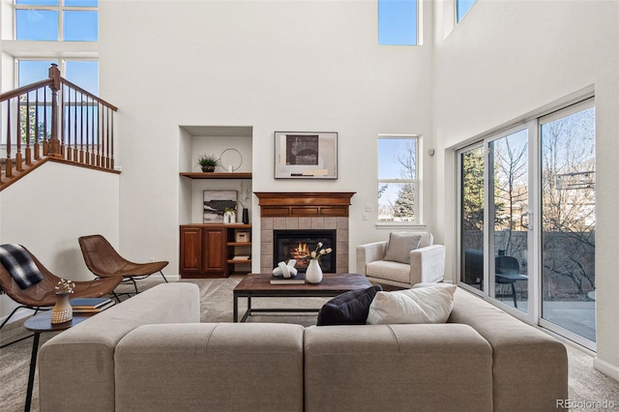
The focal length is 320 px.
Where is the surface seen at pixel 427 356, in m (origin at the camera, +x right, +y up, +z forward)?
(0.45, -0.57, 1.23)

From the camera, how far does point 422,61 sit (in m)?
5.29

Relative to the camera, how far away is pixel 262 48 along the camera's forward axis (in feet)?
17.2

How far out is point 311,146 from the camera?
205 inches

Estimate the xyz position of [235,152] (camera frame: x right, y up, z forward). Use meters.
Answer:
(-1.31, 0.95, 5.73)

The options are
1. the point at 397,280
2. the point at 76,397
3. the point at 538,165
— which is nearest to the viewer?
the point at 76,397

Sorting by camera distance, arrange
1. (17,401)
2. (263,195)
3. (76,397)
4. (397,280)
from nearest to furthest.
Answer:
1. (76,397)
2. (17,401)
3. (397,280)
4. (263,195)

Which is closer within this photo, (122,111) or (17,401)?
(17,401)

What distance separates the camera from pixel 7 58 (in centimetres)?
531

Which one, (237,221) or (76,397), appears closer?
(76,397)

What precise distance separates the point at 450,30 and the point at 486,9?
3.93 feet

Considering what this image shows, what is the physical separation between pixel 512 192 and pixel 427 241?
52.5 inches

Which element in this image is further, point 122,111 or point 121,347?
point 122,111

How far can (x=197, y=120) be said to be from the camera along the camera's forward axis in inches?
203

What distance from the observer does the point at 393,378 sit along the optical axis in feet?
4.00

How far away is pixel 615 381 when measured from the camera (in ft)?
6.84

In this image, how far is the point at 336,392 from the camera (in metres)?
1.21

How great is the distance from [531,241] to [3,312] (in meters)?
5.09

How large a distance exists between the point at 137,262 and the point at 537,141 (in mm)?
5514

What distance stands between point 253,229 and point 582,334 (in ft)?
13.3

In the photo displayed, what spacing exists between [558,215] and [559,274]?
51 centimetres

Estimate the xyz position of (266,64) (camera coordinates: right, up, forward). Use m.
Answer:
(-0.70, 2.29, 5.23)

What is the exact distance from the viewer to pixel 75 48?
205 inches
